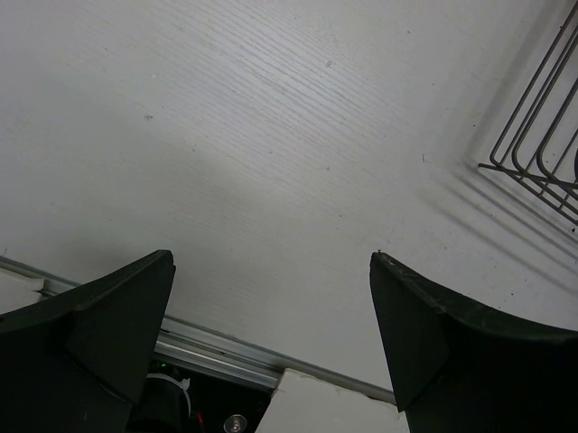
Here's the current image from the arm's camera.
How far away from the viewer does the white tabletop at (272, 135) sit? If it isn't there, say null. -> About 27.3 cm.
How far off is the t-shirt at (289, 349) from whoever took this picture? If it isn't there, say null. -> null
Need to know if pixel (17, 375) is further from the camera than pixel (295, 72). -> no
